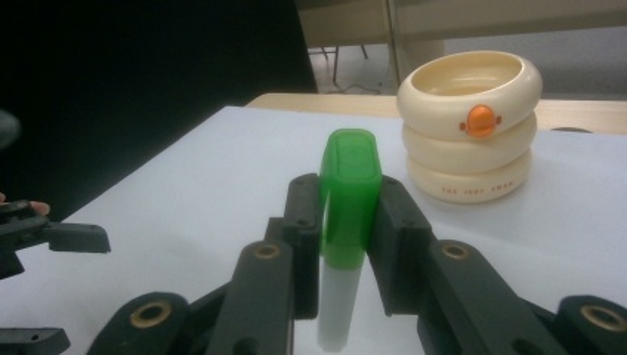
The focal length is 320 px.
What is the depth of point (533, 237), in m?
0.236
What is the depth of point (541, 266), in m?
0.217
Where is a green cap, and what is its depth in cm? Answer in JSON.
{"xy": [351, 166], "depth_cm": 8.9}
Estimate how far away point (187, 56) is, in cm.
101.4
